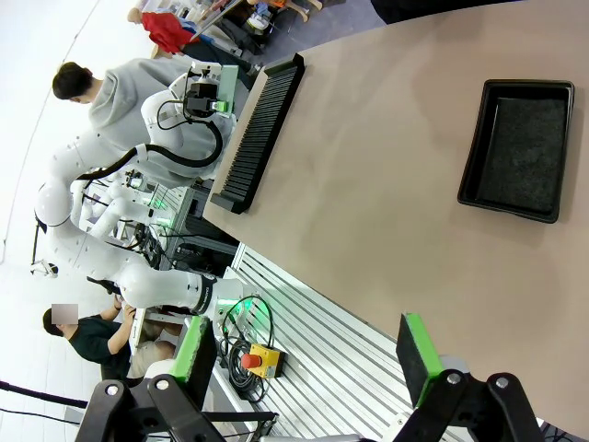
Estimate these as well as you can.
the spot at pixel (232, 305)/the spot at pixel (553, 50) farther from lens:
spot at pixel (232, 305)
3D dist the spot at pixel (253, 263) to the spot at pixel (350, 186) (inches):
22.5
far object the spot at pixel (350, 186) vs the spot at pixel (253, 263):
spot at pixel (253, 263)
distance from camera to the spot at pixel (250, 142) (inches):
37.0
